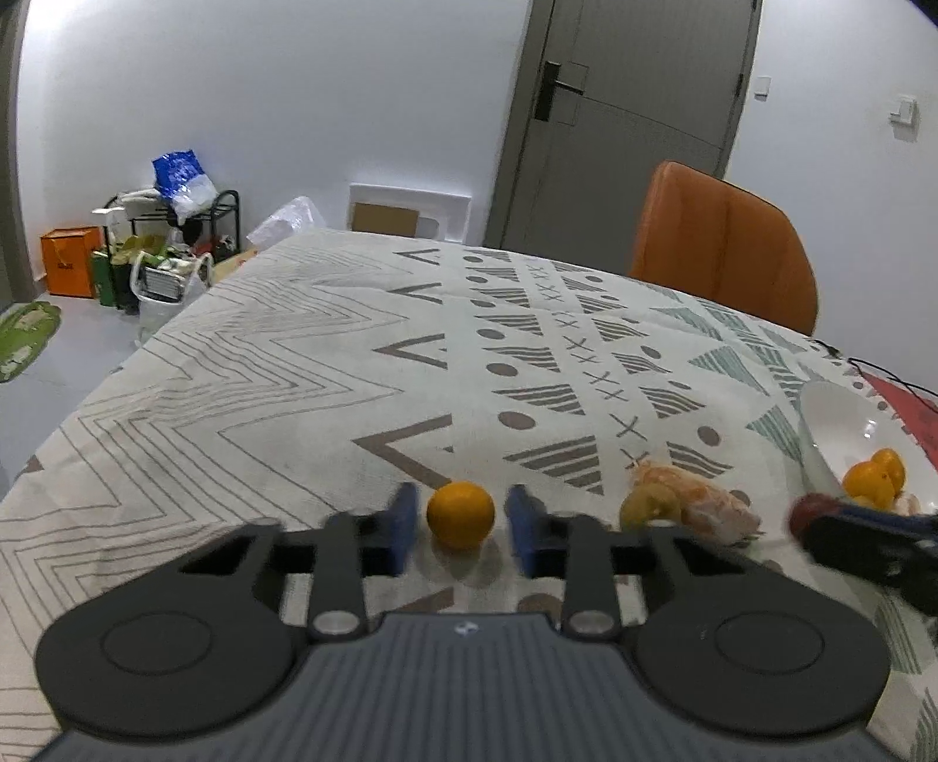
<question>For the small orange at (461,514) to reach the location of the orange chair at (721,245), what distances along the camera's left/right, up/down and forward/back are needed?</question>
<answer>right: 18.9 inches, then up: 12.4 inches, then forward: 20.9 inches</answer>
<question>Which direction, right or left, gets the rack at (170,234) over to the bowl at (833,410)?</question>
<answer>right</answer>
<question>Would a person carrying the green fruit at (645,508) over to the bowl at (833,410) have to move it toward the right or the left side of the photo?</question>
<answer>right</answer>
<question>To bring the rack at (170,234) over to the green fruit at (645,508), does the robot need to move it down or up in the image?</question>
<answer>down</answer>
